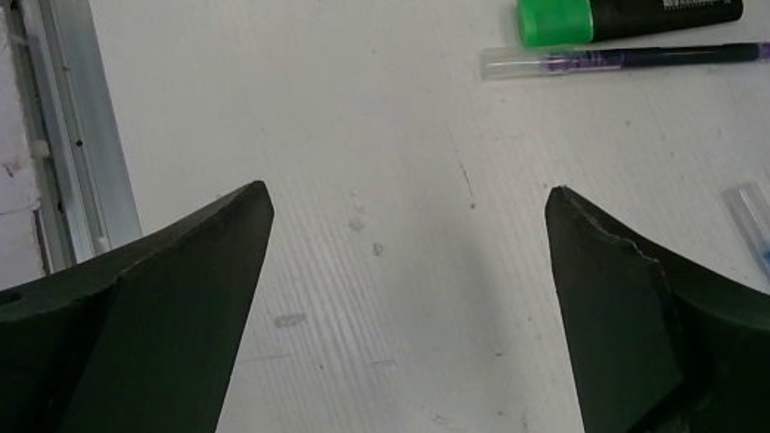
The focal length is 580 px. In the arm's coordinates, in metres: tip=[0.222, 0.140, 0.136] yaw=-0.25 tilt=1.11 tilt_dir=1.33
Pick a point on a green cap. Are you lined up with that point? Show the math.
Green cap: at (553, 18)
Spot straight below the gripper: (425, 230)
Offset right in the image: about 0.060 m
Offset up in the image: about 0.097 m
Image right, in the arm's axes = (cos(yaw), sin(yaw)) = (cos(-0.25), sin(-0.25)) = (0.969, -0.247)
Image up, in the arm's axes = (-sin(yaw), cos(yaw)) = (0.247, 0.969)
Move = offset right * image right + offset up * image up = 0.060 * (0.969, -0.247) + 0.097 * (0.247, 0.969) = (0.082, 0.079) m
New position = tip + move = (0.222, 0.140) + (0.082, 0.079) = (0.304, 0.219) m
Length of the move = sqrt(0.082^2 + 0.079^2) = 0.114 m
Lined up (within 0.02 m)? 0.114 >= 0.02, so no
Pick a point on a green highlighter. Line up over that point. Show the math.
Green highlighter: at (593, 13)
Spot straight below the gripper: (425, 230)
Offset right in the image: about 0.078 m
Offset up in the image: about 0.099 m
Image right, in the arm's axes = (cos(yaw), sin(yaw)) = (cos(-0.25), sin(-0.25)) = (0.969, -0.247)
Image up, in the arm's axes = (-sin(yaw), cos(yaw)) = (0.247, 0.969)
Move = offset right * image right + offset up * image up = 0.078 * (0.969, -0.247) + 0.099 * (0.247, 0.969) = (0.100, 0.077) m
New position = tip + move = (0.222, 0.140) + (0.100, 0.077) = (0.322, 0.217) m
Length of the move = sqrt(0.100^2 + 0.077^2) = 0.126 m
Already lined up (within 0.02 m)? 0.126 >= 0.02, so no
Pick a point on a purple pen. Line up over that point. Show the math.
Purple pen: at (508, 62)
Spot straight below the gripper: (425, 230)
Offset right in the image: about 0.038 m
Offset up in the image: about 0.078 m
Image right, in the arm's axes = (cos(yaw), sin(yaw)) = (cos(-0.25), sin(-0.25)) = (0.969, -0.247)
Image up, in the arm's axes = (-sin(yaw), cos(yaw)) = (0.247, 0.969)
Move = offset right * image right + offset up * image up = 0.038 * (0.969, -0.247) + 0.078 * (0.247, 0.969) = (0.056, 0.066) m
New position = tip + move = (0.222, 0.140) + (0.056, 0.066) = (0.278, 0.206) m
Length of the move = sqrt(0.056^2 + 0.066^2) = 0.087 m
Already lined up (within 0.02 m)? 0.087 >= 0.02, so no
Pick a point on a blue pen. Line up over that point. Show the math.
Blue pen: at (757, 223)
Spot straight below the gripper: (425, 230)
Offset right in the image: about 0.151 m
Offset up in the image: about 0.003 m
Image right, in the arm's axes = (cos(yaw), sin(yaw)) = (cos(-0.25), sin(-0.25)) = (0.969, -0.247)
Image up, in the arm's axes = (-sin(yaw), cos(yaw)) = (0.247, 0.969)
Move = offset right * image right + offset up * image up = 0.151 * (0.969, -0.247) + 0.003 * (0.247, 0.969) = (0.147, -0.034) m
New position = tip + move = (0.222, 0.140) + (0.147, -0.034) = (0.369, 0.106) m
Length of the move = sqrt(0.147^2 + (-0.034)^2) = 0.151 m
Already lined up (within 0.02 m)? 0.151 >= 0.02, so no
